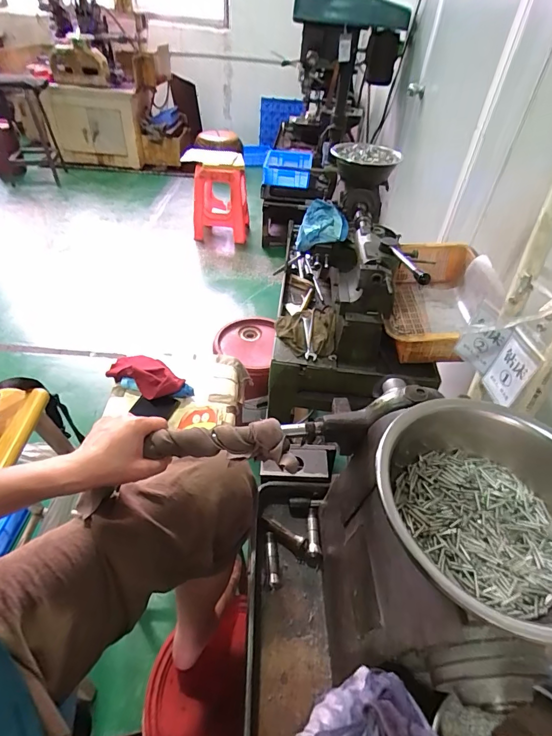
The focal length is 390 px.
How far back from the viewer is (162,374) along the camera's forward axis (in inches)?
30.97

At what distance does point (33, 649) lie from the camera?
0.36 metres

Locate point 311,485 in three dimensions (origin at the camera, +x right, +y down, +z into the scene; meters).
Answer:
(0.058, 0.192, 0.636)

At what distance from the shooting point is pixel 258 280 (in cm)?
261.5

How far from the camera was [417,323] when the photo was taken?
1016mm

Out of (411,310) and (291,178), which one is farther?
(291,178)

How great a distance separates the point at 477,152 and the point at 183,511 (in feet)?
4.46

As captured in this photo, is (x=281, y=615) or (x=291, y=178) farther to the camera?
(x=291, y=178)

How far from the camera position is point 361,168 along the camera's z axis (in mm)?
943

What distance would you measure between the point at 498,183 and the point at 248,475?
3.844 feet

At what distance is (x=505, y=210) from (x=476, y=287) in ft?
1.50

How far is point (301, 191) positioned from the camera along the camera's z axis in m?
2.55

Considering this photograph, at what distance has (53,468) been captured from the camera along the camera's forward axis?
38.3 centimetres

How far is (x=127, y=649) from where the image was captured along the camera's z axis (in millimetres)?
1025

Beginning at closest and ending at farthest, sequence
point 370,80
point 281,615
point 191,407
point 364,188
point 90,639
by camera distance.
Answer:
1. point 90,639
2. point 281,615
3. point 191,407
4. point 364,188
5. point 370,80

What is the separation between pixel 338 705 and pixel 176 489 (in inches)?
11.03

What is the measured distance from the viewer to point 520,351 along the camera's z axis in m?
0.50

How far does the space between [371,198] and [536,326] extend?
68.1cm

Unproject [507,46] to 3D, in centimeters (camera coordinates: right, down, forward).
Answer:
(61.5, -85.6, 103.6)

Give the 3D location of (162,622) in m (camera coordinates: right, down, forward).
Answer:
(-0.319, 0.715, 1.096)

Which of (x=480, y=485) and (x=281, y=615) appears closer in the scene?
(x=480, y=485)

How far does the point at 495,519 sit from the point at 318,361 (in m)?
0.56

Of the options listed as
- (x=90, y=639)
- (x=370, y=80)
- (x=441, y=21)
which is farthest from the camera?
(x=370, y=80)
